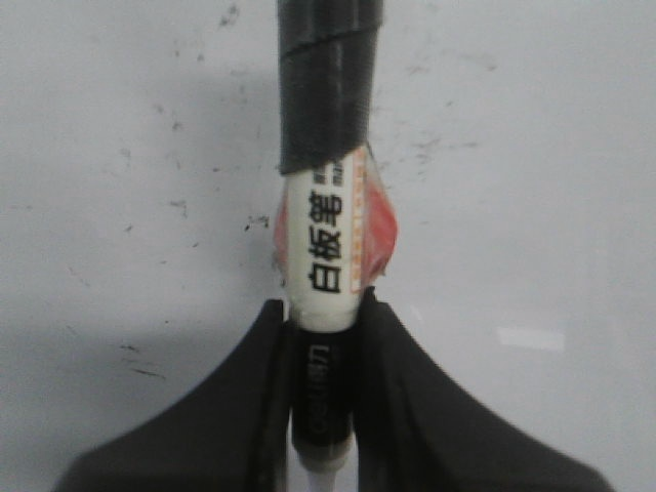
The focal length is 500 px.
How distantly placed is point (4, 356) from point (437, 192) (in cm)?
18.6

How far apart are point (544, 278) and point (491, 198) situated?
0.123 feet

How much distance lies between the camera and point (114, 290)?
7.59 inches

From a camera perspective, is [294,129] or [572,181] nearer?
[294,129]

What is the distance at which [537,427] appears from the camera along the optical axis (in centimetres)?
20.9

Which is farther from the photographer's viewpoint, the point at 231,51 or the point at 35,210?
the point at 35,210

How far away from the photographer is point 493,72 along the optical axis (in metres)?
0.16

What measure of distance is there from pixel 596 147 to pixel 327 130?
0.361ft

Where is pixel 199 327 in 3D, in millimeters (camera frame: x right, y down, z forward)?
(-51, 41, 197)

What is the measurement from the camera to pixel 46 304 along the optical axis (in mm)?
197

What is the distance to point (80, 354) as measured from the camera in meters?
0.21

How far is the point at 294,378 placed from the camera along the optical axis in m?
0.11

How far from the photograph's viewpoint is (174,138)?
0.17 m

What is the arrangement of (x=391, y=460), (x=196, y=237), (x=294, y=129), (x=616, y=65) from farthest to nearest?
(x=196, y=237), (x=616, y=65), (x=294, y=129), (x=391, y=460)

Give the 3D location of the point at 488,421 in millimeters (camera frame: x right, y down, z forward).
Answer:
(23, 29, 73)

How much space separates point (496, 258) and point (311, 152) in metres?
0.11

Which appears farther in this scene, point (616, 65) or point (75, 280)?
point (75, 280)

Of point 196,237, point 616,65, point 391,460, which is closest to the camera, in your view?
point 391,460

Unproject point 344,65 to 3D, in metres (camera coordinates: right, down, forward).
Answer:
(0.003, -0.030, 0.095)

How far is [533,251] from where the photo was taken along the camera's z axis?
0.588ft

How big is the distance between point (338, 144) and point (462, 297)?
0.11 m

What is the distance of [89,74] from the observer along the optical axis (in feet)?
0.53

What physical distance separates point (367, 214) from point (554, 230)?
0.10 meters
